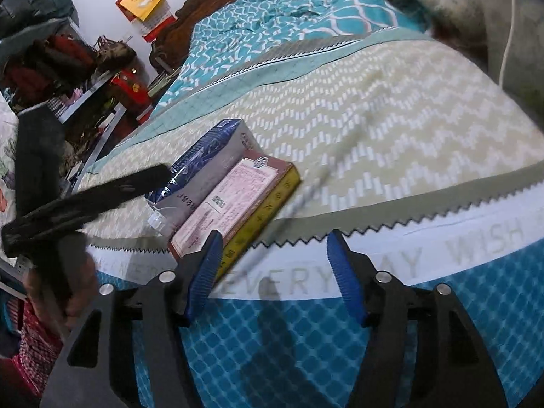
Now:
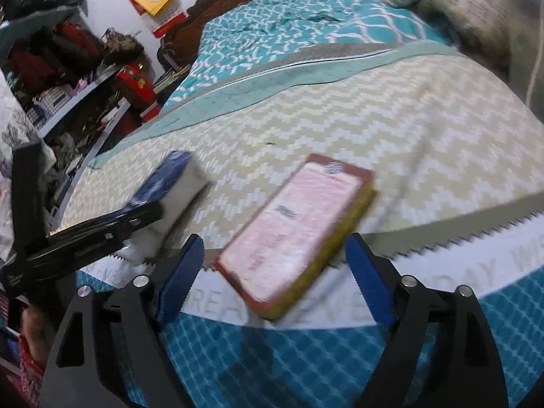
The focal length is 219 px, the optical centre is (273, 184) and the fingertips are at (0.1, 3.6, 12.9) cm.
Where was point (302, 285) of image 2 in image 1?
[226, 260]
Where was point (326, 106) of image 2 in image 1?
[281, 104]
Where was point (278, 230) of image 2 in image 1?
[210, 216]
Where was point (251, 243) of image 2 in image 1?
[192, 227]
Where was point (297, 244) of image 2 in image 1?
[220, 227]
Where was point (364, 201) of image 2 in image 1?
[284, 190]
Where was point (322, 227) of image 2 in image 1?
[239, 212]
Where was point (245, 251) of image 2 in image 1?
[188, 234]
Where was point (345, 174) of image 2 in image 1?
[268, 167]
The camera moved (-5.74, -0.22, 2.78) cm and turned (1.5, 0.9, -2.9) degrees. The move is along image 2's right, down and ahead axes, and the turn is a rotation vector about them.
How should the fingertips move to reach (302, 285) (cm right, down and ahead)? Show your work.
In image 1: (226, 260)
Lens distortion: too large to triangulate
Depth ≈ 12.2 cm
Right of the camera ≈ 1.8 cm
Down from the camera ≈ 6.1 cm
From the fingertips = (right, down, depth) - fingertips = (1.8, 6.1, 12.2) - (0.1, 3.6, 12.9) = (1.7, 2.5, -0.7) cm
Between the fingers? no
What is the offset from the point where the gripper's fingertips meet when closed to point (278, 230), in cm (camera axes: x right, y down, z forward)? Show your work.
In image 1: (210, 216)
Lens distortion: small
Corrected for the turn = (210, 216) rotated by (-1.5, -0.9, 2.9) degrees = (204, 219)
Disparity in x = 204 - 278 = -74 px
Pixels from centre = 204 - 273 = -69 px
Depth = (focal length × move right - pixels from centre × move ahead) / disparity = (219 × (-5.74) - (-69) × 2.78) / (-74) = (-1257.06 - (-191.82)) / (-74) = -1065.24 / (-74) = 14.4 cm
Right of the camera = (x - centre x) × depth / focal length = (278 - 273) × 14.4 / 219 = 0.3 cm
Down from the camera = (y - centre y) × depth / focal length = (230 - 184) × 14.4 / 219 = 3.0 cm
From the fingertips = (right, down, depth) - fingertips = (0.3, 3.0, 14.4) - (0.1, 3.6, 12.9) = (0.2, -0.6, 1.5) cm
Between the fingers? no
